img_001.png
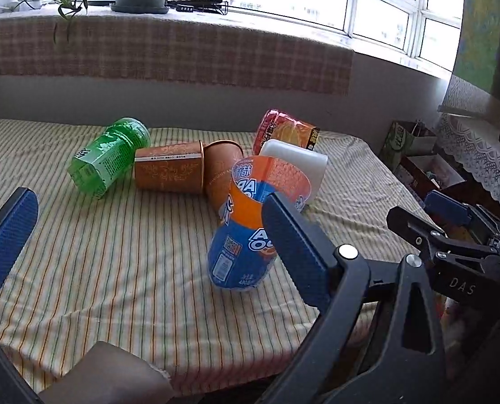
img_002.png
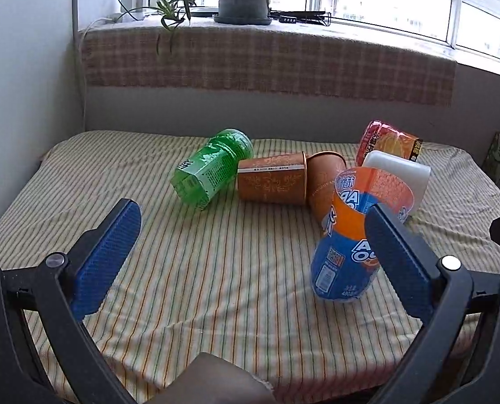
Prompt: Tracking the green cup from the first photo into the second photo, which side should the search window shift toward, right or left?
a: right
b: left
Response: a: right

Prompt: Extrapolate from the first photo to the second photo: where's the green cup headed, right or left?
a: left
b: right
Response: b: right

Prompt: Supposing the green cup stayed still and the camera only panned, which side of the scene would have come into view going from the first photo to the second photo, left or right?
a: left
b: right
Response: a: left

